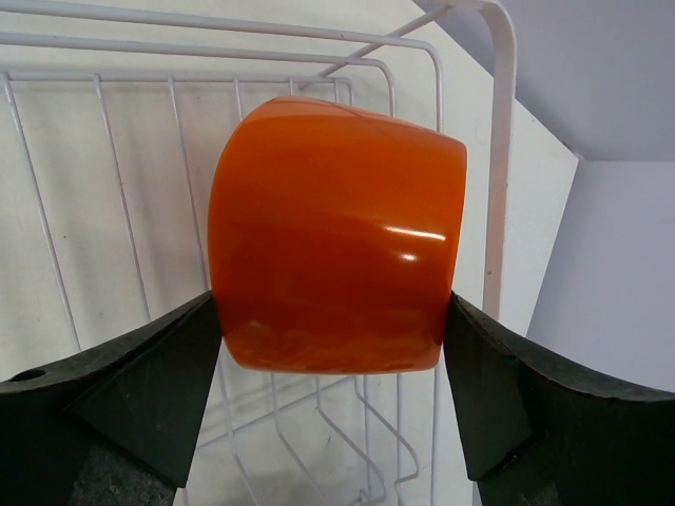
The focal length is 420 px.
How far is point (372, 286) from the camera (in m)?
0.131
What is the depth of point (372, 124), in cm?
14.0
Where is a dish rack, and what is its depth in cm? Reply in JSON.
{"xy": [381, 471], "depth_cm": 36.7}
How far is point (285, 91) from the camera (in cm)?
23.9
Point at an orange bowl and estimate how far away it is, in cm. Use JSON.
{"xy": [335, 206], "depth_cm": 12.6}
